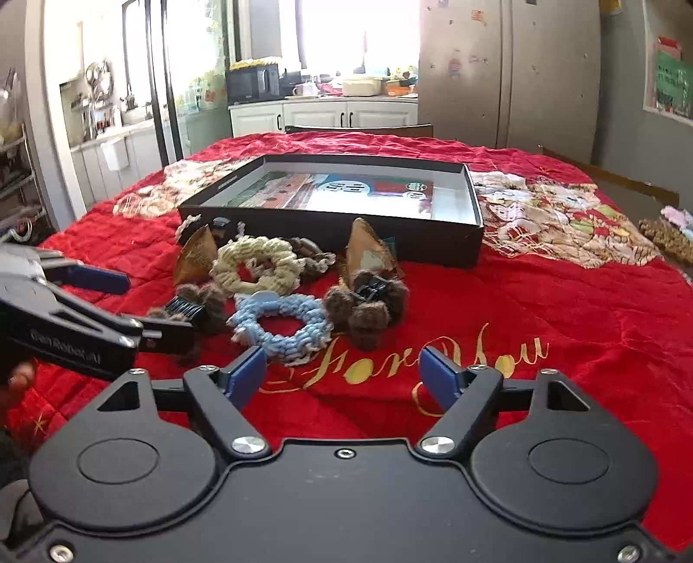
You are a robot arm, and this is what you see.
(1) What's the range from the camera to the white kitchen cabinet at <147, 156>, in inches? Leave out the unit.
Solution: 89.5
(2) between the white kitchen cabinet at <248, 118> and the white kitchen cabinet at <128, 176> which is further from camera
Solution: white kitchen cabinet at <128, 176>
